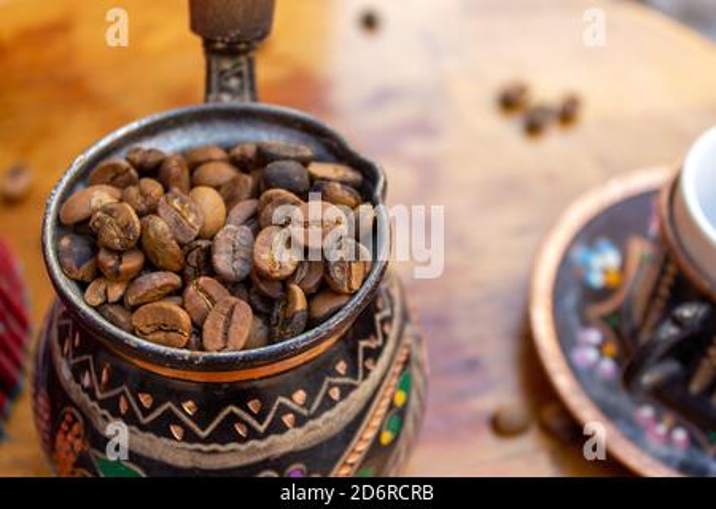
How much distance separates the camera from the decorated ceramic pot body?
24.7 cm
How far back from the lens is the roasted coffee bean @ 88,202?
24.8 cm
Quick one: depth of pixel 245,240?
24.6 cm
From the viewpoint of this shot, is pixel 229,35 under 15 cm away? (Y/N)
N
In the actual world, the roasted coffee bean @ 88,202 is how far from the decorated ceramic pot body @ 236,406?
4.4 cm
